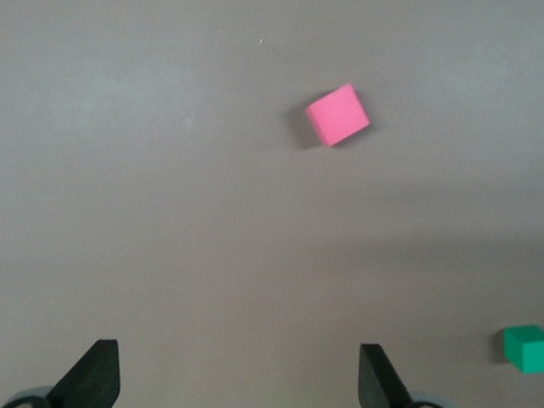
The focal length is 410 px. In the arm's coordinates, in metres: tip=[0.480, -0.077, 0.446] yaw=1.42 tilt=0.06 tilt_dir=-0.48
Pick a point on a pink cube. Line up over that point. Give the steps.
Pink cube: pixel (338, 116)
Going straight down, the gripper lands at: (264, 208)
Error right in the image ≈ 0.100 m
Error up in the image ≈ 0.127 m
Image right, in the arm's axes = (cos(yaw), sin(yaw)) = (cos(1.42), sin(1.42)) = (0.150, 0.989)
Image up, in the arm's axes = (-sin(yaw), cos(yaw)) = (-0.989, 0.150)
Move = error right * image right + error up * image up = 0.100 * (0.150, 0.989) + 0.127 * (-0.989, 0.150) = (-0.111, 0.118) m
Goal = tip + move = (0.480, -0.077) + (-0.111, 0.118) = (0.369, 0.041) m
Distance to move = sqrt((-0.111)^2 + 0.118^2) = 0.162 m
Already lined up (within 0.02 m)? 0.162 >= 0.02, so no
